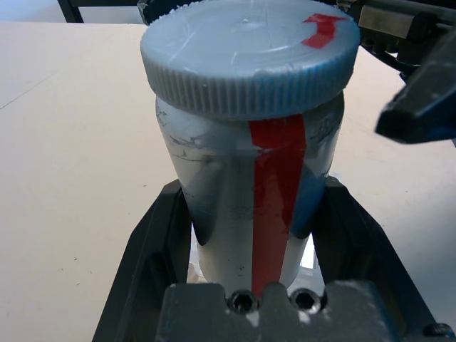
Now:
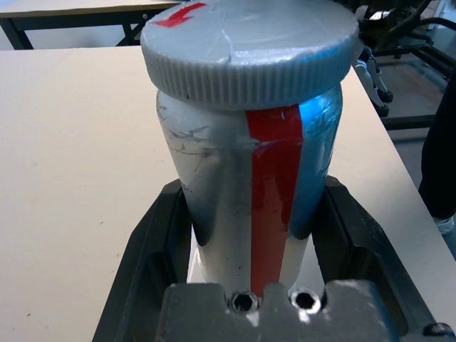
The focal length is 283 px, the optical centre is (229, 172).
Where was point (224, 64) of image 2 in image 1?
moved
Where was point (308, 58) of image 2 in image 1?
moved
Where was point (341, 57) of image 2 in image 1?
on the gripper
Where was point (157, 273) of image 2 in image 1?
on the gripper
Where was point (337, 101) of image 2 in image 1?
on the gripper
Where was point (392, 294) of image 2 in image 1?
on the gripper
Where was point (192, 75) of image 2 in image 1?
on the gripper
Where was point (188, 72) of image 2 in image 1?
on the gripper
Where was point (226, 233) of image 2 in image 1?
on the gripper
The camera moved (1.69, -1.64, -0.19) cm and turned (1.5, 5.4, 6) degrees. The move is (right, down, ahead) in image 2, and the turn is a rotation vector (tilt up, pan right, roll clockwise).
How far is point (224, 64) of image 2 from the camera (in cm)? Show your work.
In image 1: it moved, so can't triangulate
Depth by eye ≈ 6.2 cm
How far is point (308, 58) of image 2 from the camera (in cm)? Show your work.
In image 1: it moved, so can't triangulate
Depth by eye ≈ 6.2 cm
